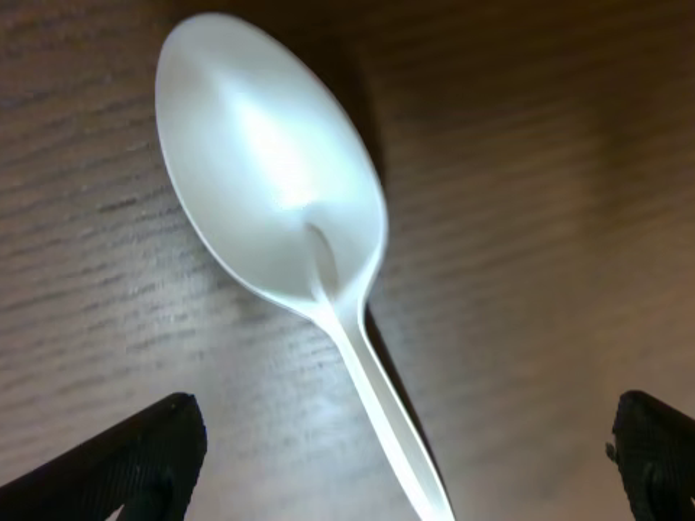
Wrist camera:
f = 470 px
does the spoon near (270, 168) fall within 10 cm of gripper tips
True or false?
true
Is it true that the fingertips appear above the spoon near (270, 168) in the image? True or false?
false
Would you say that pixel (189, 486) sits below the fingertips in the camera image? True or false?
true
